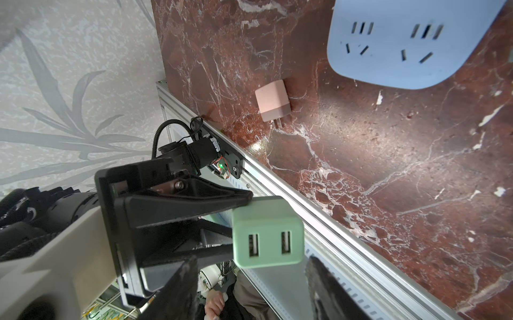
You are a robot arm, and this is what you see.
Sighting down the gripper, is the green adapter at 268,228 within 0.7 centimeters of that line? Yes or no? No.
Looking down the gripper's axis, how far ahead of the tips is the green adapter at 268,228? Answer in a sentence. Moving straight along its axis, the tool tip reaches the level of the green adapter at 268,228 after 1.0 centimeters.
